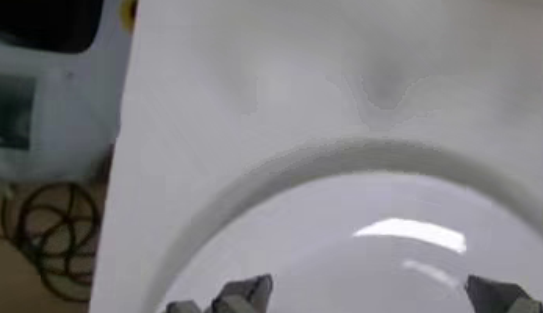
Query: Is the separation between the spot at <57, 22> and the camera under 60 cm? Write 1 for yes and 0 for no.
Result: 0
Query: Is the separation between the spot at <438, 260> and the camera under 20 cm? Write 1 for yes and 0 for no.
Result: 0
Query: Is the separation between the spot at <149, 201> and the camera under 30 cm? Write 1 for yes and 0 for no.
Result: 0
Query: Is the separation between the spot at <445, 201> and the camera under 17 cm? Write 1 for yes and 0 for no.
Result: 0
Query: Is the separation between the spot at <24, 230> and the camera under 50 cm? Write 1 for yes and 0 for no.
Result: 0
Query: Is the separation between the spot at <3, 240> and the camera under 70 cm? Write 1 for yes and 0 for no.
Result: 0
